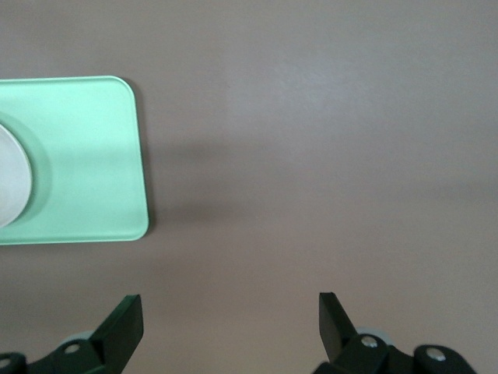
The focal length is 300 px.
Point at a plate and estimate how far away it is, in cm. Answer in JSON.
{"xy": [14, 164], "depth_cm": 48.4}
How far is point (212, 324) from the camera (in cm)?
56.0
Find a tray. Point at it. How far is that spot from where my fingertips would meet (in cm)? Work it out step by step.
Where the fingertips would meet: pixel (231, 298), depth ≈ 16.4 cm
Tray: pixel (75, 126), depth ≈ 47.4 cm
Ahead = object depth - fingertip depth = 47.4 - 16.4 = 31.0 cm
Right of the fingertips ≈ -26.8 cm
Down from the fingertips ≈ -15.7 cm
Total distance = √(ahead² + right² + down²) = √(31.0² + (-26.8)² + (-15.7)²) = 43.9 cm
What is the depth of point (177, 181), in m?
0.497
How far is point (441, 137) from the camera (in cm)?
47.7
